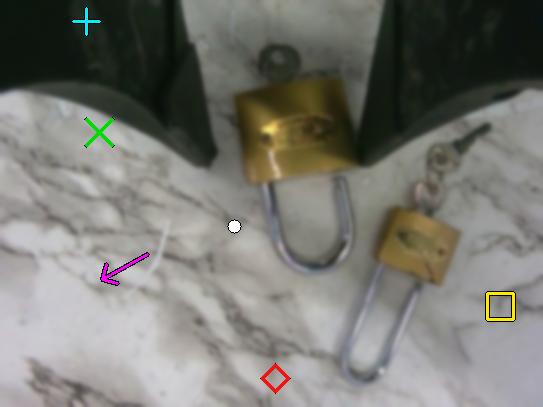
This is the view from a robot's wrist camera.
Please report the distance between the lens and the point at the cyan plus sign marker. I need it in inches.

2.2 inches from the camera.

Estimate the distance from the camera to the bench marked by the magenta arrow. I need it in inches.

It's roughly 5.9 inches from the lens.

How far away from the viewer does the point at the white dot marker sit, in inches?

The depth is 6.0 inches.

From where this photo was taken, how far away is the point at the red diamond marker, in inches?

Depth: 5.9 inches.

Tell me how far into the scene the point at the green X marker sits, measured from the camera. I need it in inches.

It's 6.0 inches away.

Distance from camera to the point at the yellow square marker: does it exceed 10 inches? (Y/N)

N

